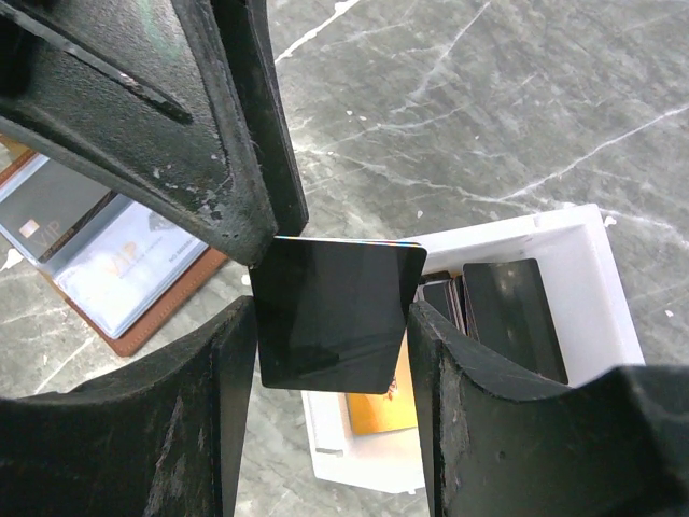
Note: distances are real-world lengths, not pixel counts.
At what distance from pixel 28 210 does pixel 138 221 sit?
0.073 metres

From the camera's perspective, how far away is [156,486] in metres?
0.071

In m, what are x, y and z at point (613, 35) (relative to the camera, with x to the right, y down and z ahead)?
(0.211, -0.178, 0.339)

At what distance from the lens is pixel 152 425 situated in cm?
6.9

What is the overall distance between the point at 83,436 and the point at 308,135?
0.285 meters

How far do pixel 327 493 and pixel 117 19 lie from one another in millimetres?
273

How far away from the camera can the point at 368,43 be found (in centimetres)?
32.9

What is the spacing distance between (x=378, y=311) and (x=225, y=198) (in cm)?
6.7

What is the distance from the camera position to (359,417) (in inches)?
10.71

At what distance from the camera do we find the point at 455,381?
84mm

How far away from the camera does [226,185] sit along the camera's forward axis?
0.323ft

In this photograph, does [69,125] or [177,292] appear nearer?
[69,125]

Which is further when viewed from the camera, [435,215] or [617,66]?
[617,66]

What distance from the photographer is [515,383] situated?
2.74 inches

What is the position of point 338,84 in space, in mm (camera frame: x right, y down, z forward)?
(-11, -130, 322)

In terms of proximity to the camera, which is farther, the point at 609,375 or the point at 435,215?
the point at 435,215

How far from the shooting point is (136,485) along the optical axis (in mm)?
66
